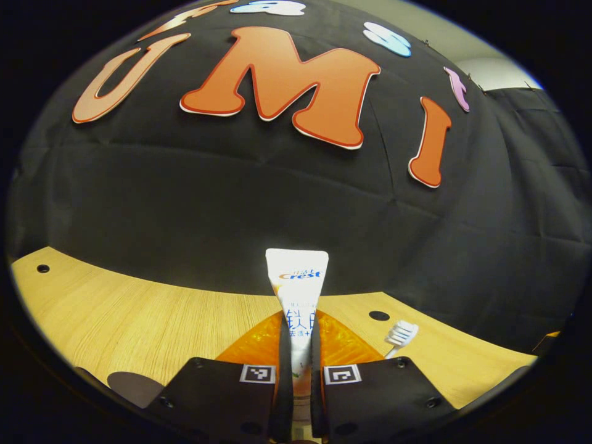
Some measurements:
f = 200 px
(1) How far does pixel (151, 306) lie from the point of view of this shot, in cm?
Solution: approx. 27.6 cm
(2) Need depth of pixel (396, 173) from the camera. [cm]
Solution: approx. 42.6 cm
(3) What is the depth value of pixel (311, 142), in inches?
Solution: approx. 13.9 in
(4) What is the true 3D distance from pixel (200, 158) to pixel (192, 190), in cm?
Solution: approx. 6.7 cm
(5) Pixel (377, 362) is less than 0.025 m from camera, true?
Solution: nope
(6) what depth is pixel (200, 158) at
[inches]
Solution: approx. 12.0 in
